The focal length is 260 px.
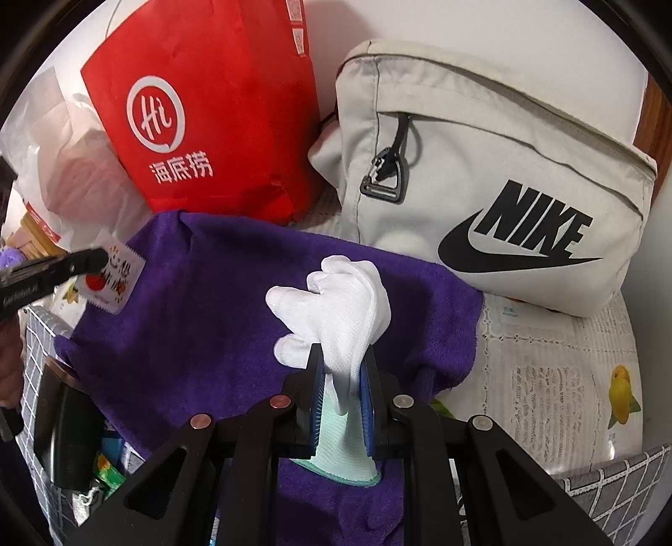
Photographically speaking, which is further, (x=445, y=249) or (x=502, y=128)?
(x=445, y=249)

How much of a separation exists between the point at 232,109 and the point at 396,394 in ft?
0.679

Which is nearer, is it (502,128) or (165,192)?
(502,128)

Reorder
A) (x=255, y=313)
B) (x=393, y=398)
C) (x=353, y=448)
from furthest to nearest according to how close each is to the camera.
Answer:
(x=255, y=313) > (x=353, y=448) > (x=393, y=398)

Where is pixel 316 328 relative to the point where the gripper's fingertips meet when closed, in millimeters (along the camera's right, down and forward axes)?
(-14, -14, 4)

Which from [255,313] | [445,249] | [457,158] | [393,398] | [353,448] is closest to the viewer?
[393,398]

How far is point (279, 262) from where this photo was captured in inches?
8.59

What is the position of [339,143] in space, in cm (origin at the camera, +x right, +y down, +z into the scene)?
(-0.2, -11.9, 19.2)

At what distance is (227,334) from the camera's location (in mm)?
191

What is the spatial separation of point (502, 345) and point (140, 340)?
1.041ft

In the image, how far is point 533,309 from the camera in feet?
0.603

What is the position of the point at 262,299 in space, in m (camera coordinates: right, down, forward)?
(-0.065, 0.011, 0.206)

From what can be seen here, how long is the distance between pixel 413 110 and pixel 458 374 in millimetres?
166

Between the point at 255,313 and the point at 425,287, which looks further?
the point at 255,313

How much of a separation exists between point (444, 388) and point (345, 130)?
0.195 m

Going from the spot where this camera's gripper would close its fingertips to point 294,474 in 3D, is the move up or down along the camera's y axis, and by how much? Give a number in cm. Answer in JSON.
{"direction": "down", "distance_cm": 8.1}

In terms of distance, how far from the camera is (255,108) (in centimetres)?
15.0

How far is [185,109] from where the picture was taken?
5.72 inches

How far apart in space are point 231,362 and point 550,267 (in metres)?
0.251

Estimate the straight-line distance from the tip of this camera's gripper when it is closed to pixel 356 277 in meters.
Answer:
0.041

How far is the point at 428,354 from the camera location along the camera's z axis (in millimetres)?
140

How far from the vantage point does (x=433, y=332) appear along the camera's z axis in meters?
0.149

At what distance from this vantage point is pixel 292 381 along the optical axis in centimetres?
8.9

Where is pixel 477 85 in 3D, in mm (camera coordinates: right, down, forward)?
(88, -131, 113)

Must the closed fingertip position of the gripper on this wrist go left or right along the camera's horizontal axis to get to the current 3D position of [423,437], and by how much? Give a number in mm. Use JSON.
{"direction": "right", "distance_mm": 21}

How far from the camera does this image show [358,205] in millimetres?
185

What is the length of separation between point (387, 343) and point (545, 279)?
0.437 ft
